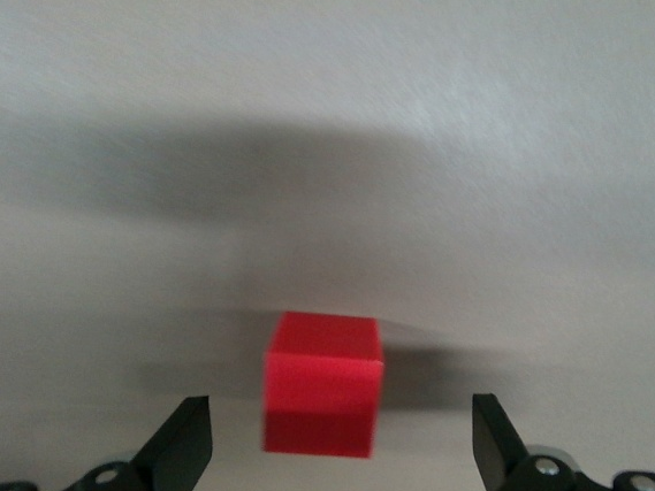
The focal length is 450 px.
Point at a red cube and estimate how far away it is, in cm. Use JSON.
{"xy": [321, 383], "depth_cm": 12.8}
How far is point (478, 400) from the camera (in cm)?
14.0
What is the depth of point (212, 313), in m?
0.156
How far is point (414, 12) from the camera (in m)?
0.136
